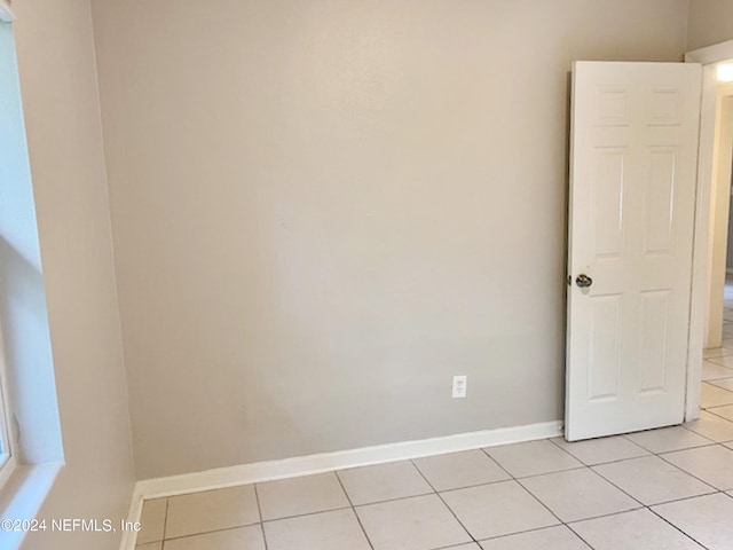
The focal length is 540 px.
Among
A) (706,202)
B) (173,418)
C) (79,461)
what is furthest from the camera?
(706,202)

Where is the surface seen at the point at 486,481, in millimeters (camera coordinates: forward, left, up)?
(2602, -574, -991)

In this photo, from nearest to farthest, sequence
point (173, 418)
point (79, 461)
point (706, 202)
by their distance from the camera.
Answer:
point (79, 461) → point (173, 418) → point (706, 202)

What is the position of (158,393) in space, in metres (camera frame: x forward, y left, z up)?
(2.50, 0.96, -0.55)

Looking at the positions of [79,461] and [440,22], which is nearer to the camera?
[79,461]

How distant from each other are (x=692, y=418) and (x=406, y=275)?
197cm

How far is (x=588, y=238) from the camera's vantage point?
9.30 feet

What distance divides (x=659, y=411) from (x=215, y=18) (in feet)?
10.1

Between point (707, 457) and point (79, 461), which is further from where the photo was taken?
point (707, 457)

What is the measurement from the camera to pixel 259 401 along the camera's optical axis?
2625mm

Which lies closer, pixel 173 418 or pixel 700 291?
pixel 173 418

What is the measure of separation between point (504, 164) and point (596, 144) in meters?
0.48

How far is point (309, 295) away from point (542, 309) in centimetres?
129

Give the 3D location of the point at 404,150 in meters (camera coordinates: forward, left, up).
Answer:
(2.65, -0.19, 0.61)

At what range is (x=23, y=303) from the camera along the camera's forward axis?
1.33m

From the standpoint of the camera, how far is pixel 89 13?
2203 mm

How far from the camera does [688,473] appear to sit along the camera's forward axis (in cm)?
260

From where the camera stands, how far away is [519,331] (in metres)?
2.95

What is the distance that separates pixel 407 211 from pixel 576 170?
0.91 meters

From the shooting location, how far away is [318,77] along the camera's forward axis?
2498 millimetres

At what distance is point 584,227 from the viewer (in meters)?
2.82

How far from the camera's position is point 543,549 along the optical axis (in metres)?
2.09

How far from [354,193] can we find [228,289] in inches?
29.5
